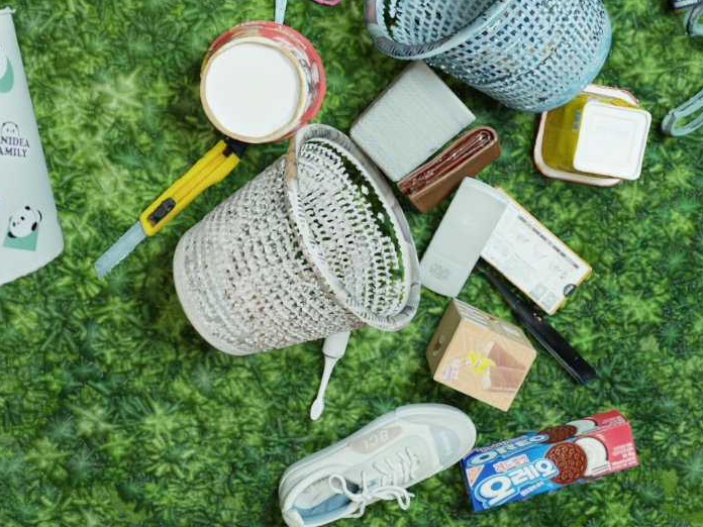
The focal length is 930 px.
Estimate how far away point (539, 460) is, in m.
1.082
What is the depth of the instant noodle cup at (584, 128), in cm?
103.6
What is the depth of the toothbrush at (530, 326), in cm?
110.3
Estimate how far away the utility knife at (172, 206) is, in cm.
103.5
